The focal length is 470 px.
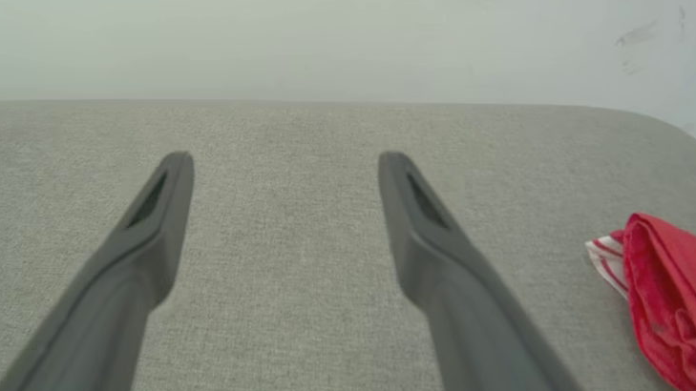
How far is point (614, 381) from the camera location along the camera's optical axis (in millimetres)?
269

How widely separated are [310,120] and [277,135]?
0.04m

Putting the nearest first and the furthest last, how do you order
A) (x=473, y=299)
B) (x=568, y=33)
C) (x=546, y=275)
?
(x=473, y=299) → (x=546, y=275) → (x=568, y=33)

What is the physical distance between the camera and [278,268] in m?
0.31

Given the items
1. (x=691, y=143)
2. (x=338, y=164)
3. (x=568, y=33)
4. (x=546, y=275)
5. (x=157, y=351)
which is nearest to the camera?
(x=157, y=351)

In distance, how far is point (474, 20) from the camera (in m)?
0.63

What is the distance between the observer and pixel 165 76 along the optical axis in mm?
684

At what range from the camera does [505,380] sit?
68 millimetres

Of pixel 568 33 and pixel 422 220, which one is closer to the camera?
pixel 422 220

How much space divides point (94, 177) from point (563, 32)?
1.999 ft

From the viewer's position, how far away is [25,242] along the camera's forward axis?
0.31 meters

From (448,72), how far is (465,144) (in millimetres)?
276

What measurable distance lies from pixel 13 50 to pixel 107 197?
528mm

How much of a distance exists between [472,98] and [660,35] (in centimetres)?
24.7

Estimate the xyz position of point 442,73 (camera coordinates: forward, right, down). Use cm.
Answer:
(68.1, 13.6, -17.7)

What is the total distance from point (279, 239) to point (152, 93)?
502 mm

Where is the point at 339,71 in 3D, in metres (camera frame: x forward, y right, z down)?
(0.677, -0.012, -0.185)

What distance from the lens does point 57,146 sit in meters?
0.41

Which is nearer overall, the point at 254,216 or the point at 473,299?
the point at 473,299

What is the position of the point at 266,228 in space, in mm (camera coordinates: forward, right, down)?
(334, -58, 23)

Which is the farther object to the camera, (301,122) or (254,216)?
(301,122)

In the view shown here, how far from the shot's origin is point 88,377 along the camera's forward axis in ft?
0.20

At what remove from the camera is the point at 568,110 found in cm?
53.0
